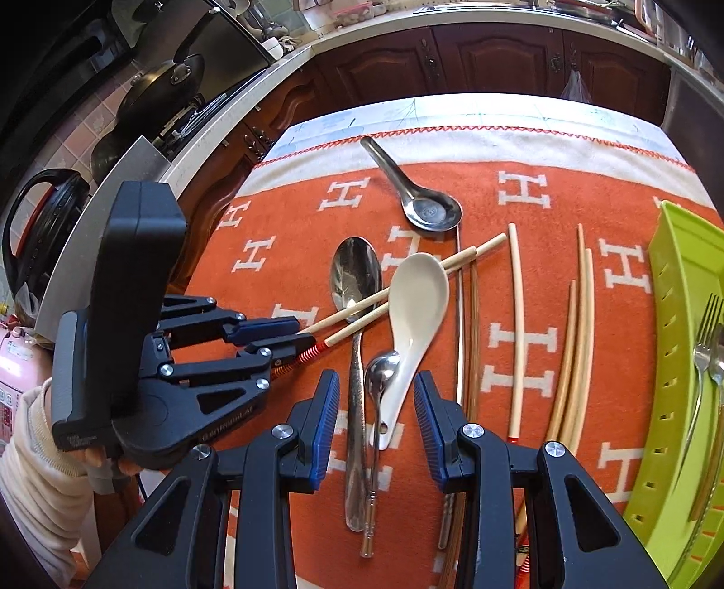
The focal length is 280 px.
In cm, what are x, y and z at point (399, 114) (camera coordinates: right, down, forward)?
(3.5, -27.0, 31.6)

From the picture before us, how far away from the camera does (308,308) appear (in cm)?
21.9

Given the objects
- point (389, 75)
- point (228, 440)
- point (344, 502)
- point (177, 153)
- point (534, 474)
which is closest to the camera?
point (534, 474)

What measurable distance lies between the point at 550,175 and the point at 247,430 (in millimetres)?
341

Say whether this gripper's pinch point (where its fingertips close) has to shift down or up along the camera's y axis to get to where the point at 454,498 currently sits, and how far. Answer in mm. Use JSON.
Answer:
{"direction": "down", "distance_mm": 69}

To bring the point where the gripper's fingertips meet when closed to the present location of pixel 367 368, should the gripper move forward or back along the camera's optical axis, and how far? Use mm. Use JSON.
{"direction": "forward", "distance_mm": 46}

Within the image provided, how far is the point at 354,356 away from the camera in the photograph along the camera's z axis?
183 mm

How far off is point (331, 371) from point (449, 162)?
228 millimetres

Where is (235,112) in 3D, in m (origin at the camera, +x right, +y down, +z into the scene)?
(-0.265, -0.376, 0.380)

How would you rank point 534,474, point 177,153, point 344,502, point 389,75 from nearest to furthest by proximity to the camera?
1. point 534,474
2. point 344,502
3. point 177,153
4. point 389,75

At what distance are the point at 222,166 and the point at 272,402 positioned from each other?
0.45 m

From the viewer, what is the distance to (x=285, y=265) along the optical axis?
0.817 feet

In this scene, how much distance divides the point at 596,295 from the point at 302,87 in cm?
79.6

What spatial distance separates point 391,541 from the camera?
0.13 m

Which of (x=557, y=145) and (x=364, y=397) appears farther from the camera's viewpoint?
(x=557, y=145)

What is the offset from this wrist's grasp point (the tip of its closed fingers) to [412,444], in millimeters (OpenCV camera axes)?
(22, 44, 23)

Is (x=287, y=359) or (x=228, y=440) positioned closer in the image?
(x=287, y=359)

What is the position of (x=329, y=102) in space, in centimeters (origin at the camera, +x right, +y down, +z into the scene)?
(-13.8, -63.7, 67.5)

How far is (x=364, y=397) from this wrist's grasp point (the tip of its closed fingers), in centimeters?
4.7

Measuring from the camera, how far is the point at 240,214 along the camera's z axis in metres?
0.32

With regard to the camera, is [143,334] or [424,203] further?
[424,203]

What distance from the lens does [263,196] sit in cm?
32.1

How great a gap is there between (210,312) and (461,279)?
6.77 inches

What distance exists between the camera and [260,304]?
0.786 ft

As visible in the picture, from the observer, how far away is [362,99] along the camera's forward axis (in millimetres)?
694

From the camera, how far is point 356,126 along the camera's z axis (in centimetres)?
33.7

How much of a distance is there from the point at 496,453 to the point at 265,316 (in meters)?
0.21
